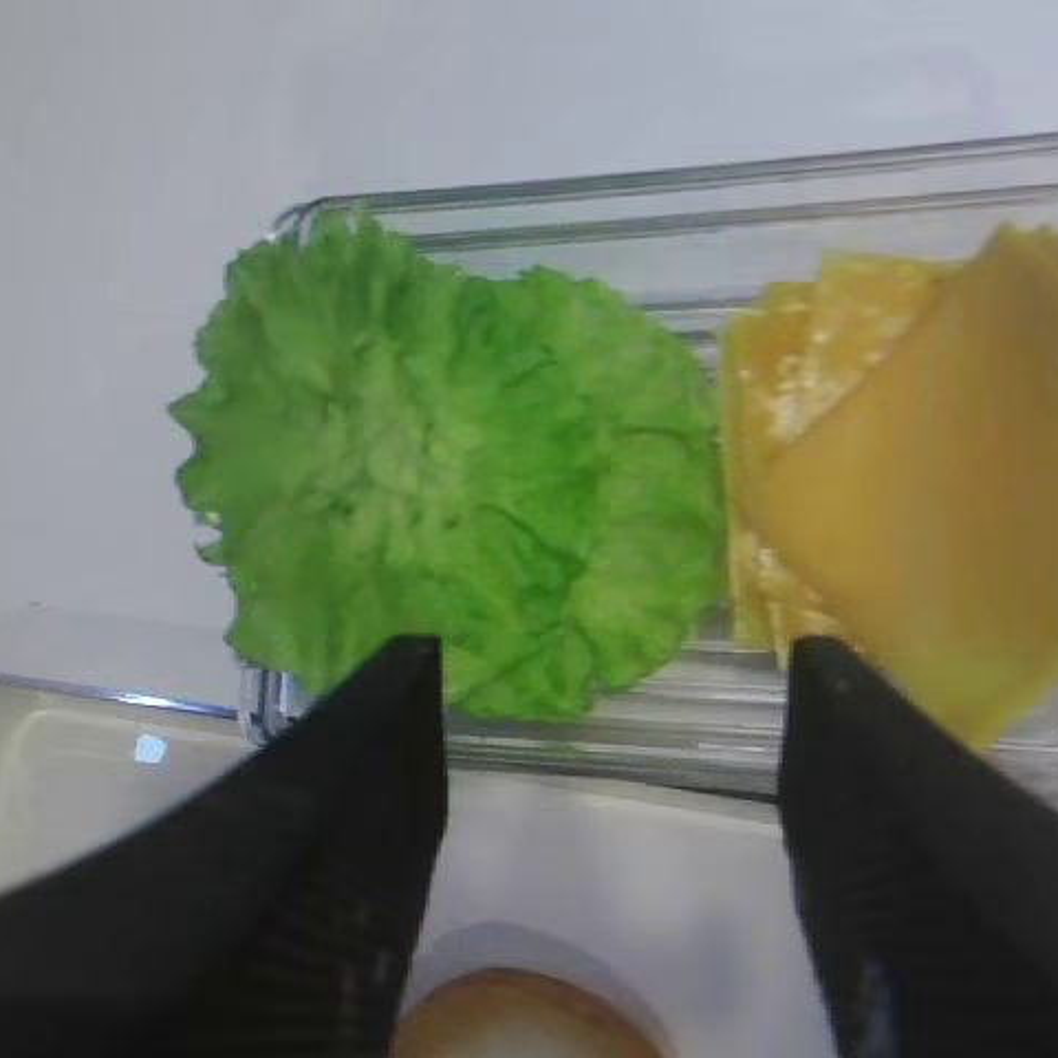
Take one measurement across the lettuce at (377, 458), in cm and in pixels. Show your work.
True span ≈ 12.5 cm
Endpoints: (185, 431), (722, 509)
Span in pixels = √((722 - 185)² + (509 - 431)²) = 543 px
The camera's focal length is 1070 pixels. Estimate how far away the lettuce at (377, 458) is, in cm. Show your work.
Depth = focal length · true span / span in pixels = 1070 · 12.5 / 543 = 24.6 cm
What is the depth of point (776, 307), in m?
0.268
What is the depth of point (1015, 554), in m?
0.219
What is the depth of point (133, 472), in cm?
35.1
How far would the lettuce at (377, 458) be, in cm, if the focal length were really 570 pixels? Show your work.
Depth = focal length · true span / span in pixels = 570 · 12.5 / 543 = 13.1 cm
